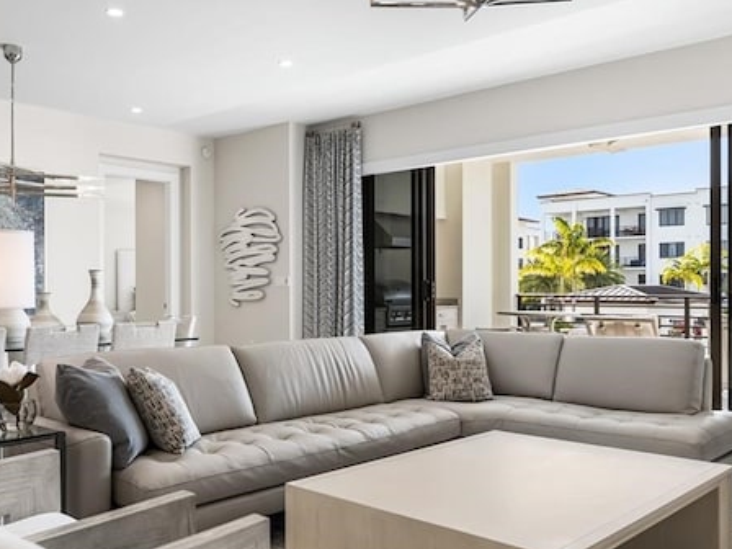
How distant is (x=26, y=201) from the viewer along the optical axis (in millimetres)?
6124

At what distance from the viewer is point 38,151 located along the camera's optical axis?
20.6ft

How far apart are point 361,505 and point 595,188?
9.55 m

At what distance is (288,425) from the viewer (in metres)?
3.52

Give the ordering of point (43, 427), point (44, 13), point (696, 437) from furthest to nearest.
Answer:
point (44, 13) → point (696, 437) → point (43, 427)

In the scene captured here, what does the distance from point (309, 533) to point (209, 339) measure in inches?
226

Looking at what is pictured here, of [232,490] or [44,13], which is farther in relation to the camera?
[44,13]

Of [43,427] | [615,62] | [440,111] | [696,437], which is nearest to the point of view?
[43,427]

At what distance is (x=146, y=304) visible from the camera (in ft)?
26.4

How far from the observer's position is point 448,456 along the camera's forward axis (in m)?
2.84

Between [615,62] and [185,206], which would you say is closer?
[615,62]

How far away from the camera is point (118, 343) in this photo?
170 inches

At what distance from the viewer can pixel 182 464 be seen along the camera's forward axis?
2729mm

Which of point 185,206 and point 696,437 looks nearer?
point 696,437

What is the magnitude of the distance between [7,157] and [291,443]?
436 centimetres

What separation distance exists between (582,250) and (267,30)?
7525 mm

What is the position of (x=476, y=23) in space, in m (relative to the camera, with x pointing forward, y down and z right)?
(4.43, -1.51, 0.66)

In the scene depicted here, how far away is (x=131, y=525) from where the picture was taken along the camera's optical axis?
1.68 meters

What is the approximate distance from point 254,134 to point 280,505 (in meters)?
5.24

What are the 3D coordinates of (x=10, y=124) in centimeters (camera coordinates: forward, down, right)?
(610, -128, -305)

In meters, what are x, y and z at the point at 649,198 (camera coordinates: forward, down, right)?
(11.53, -1.18, 4.40)

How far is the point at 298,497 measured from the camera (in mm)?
2357

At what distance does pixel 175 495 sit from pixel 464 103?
16.9ft
